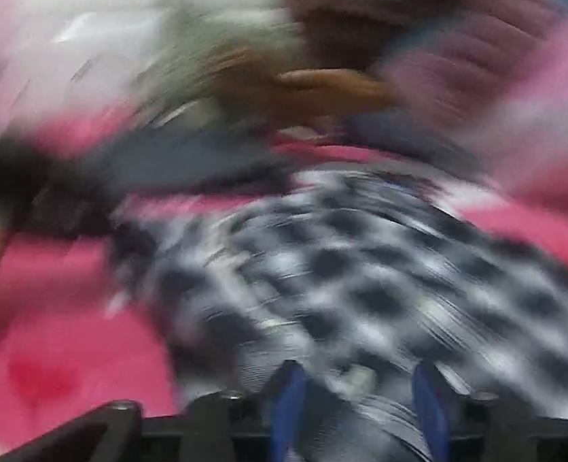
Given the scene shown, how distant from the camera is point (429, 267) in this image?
1.314ft

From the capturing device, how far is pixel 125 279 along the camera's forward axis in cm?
37.8

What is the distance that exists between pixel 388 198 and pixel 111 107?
0.78 meters

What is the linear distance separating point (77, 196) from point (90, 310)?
0.08m

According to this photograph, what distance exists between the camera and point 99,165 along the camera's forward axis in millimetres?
622

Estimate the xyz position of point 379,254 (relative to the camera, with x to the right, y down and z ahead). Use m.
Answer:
(0.078, 0.019, 0.414)

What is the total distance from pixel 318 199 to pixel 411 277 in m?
0.17

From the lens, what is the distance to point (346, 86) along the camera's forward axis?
603 millimetres

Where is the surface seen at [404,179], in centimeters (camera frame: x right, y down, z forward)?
(16.1, -7.0, 67.3)

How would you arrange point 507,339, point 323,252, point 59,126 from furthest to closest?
point 59,126
point 323,252
point 507,339

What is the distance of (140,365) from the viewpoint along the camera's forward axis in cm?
29.3

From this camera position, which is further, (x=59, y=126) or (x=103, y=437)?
(x=59, y=126)

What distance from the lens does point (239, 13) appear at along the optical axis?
44.50 inches

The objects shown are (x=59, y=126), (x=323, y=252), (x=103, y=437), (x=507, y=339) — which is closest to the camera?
(x=103, y=437)

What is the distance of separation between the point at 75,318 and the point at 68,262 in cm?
9.7

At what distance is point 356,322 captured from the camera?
1.006ft

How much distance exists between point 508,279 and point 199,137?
461 millimetres

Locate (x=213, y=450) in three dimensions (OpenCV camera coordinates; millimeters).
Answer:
(-13, 36, 79)

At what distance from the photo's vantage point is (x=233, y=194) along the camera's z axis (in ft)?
1.93

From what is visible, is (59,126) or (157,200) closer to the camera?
(157,200)

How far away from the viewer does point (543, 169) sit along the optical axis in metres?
0.52

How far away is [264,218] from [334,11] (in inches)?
17.56

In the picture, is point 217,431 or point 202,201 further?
point 202,201
